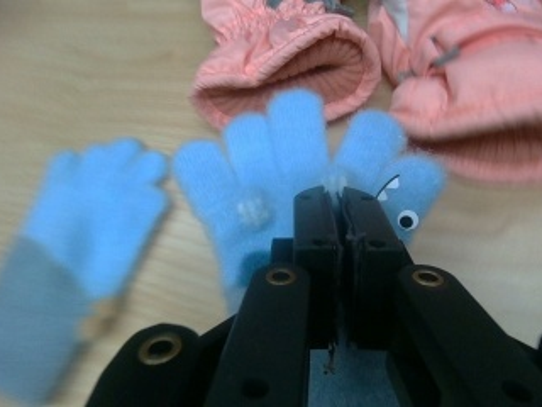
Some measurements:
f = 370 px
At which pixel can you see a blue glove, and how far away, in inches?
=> (x=292, y=160), 4.2 inches
